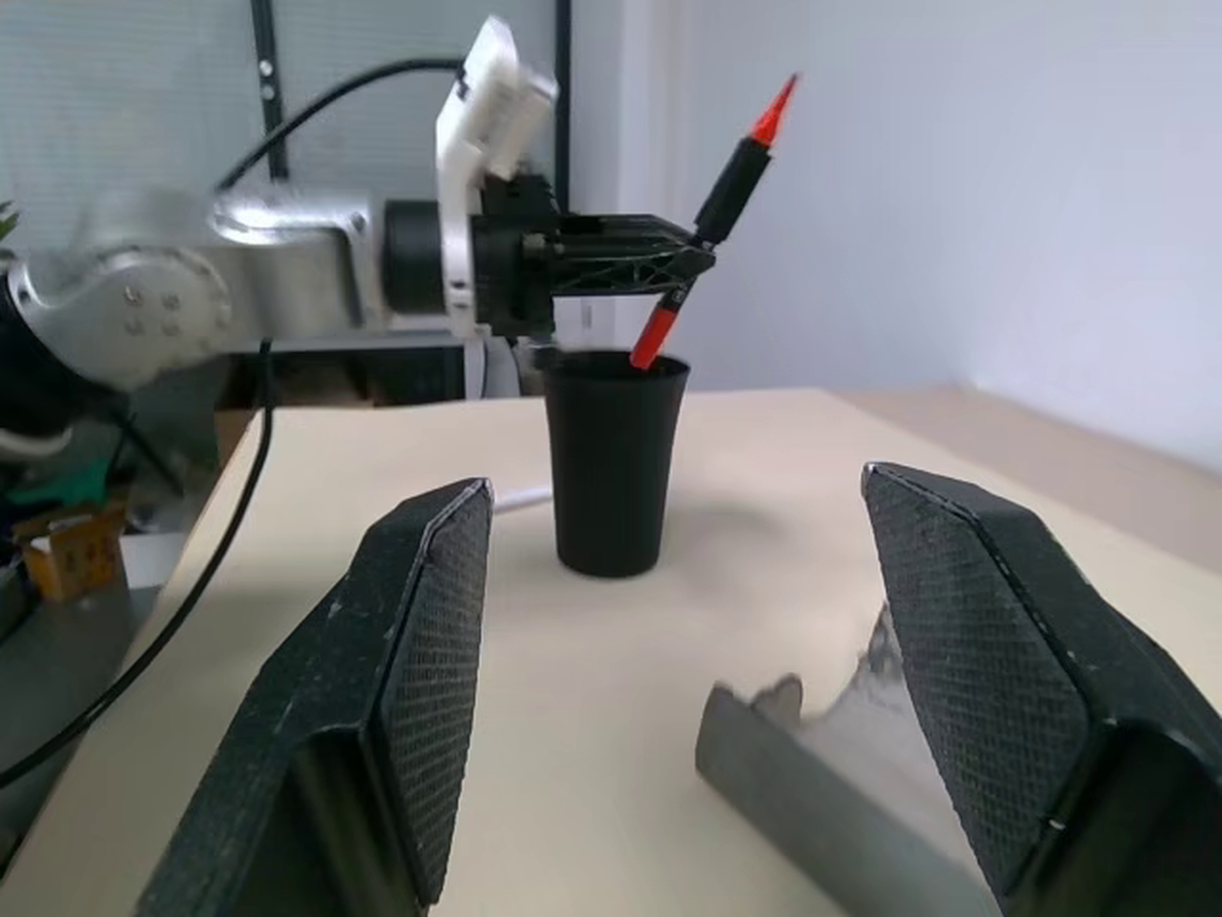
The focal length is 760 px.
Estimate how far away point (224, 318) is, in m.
0.288
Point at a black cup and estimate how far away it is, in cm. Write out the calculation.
Position in the image: (604, 533)
Edge pixels: (552, 464), (669, 464)
Span in pixels = 669 − 552 = 117 px
Physical span ≈ 6.3 cm
Distance from the camera = focal length × physical span / span in pixels = 760 × 6.3 / 117 = 40.9 cm
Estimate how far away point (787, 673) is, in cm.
33.9
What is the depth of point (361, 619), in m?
0.067
